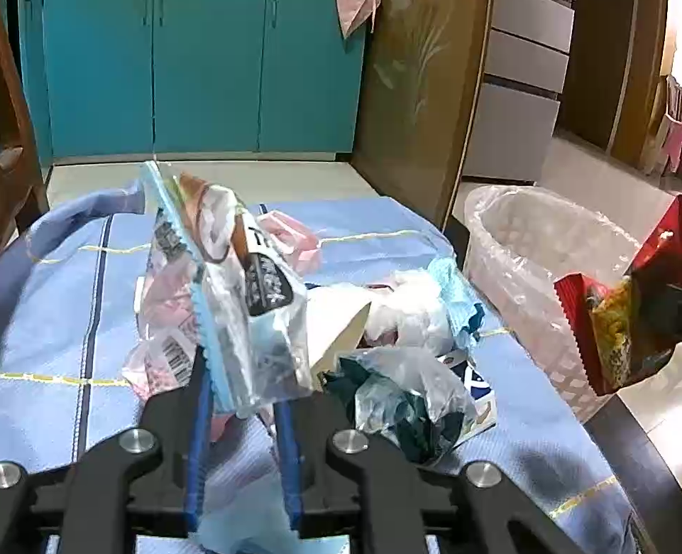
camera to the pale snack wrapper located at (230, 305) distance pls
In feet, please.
I'd say 0.3 ft.
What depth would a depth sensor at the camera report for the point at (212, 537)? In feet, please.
It's roughly 0.5 ft from the lens.
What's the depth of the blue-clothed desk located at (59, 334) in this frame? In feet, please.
Maybe 0.9 ft.
